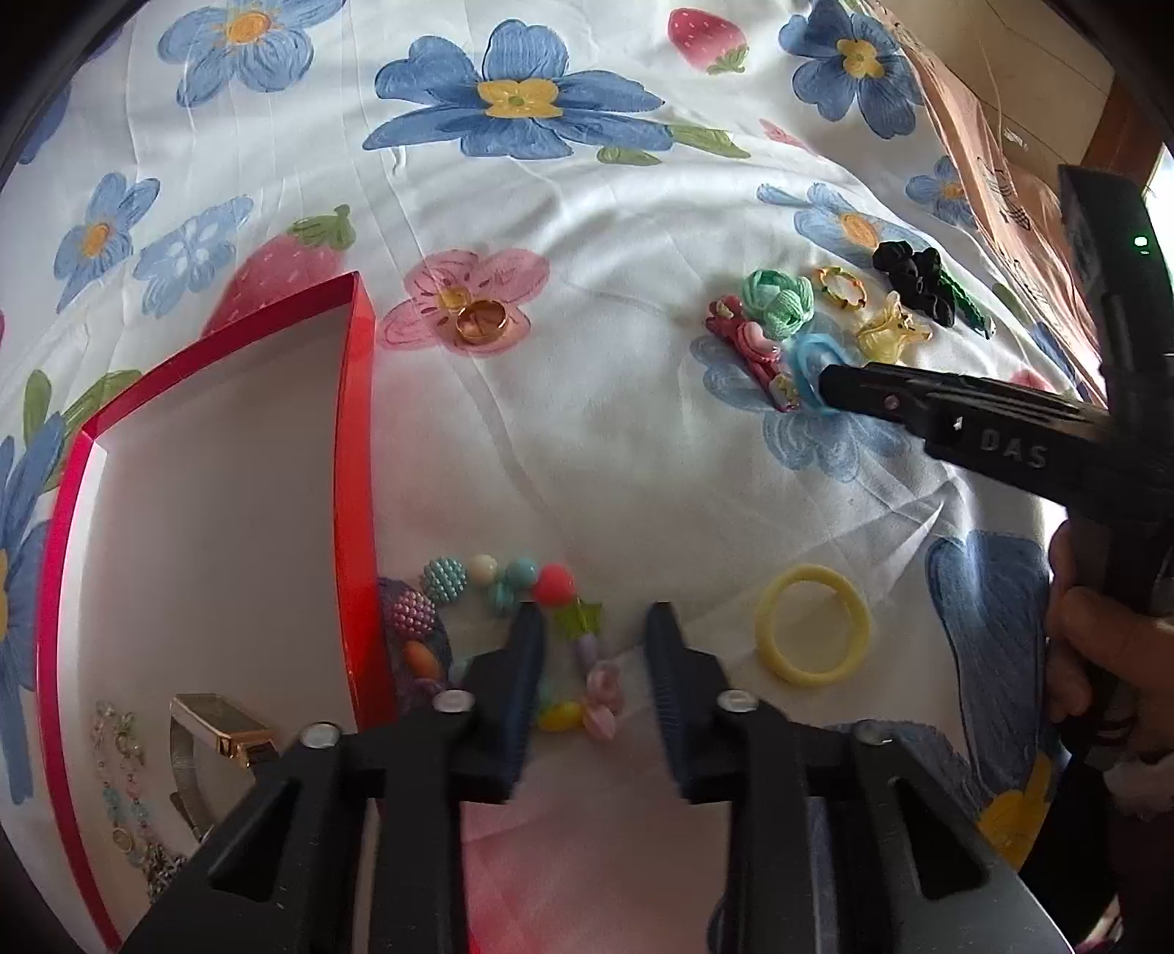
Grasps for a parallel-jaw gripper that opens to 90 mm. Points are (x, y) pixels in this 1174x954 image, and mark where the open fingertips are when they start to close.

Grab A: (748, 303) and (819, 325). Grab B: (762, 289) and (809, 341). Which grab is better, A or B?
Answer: B

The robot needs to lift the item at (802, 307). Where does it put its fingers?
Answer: [[732, 289], [825, 301]]

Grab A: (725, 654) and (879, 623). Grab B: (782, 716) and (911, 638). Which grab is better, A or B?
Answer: A

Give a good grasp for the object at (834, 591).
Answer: [[788, 526], [823, 738]]

